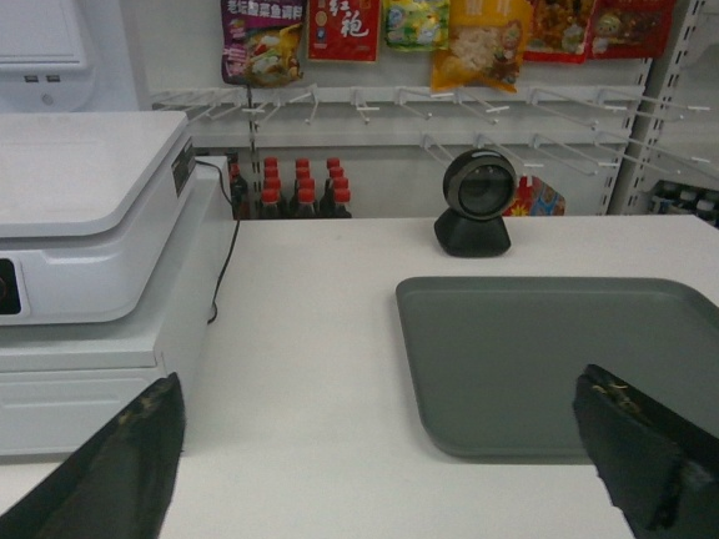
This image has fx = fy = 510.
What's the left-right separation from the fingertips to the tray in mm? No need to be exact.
Right: 161 mm.
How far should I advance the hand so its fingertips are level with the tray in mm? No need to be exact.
About 321 mm.
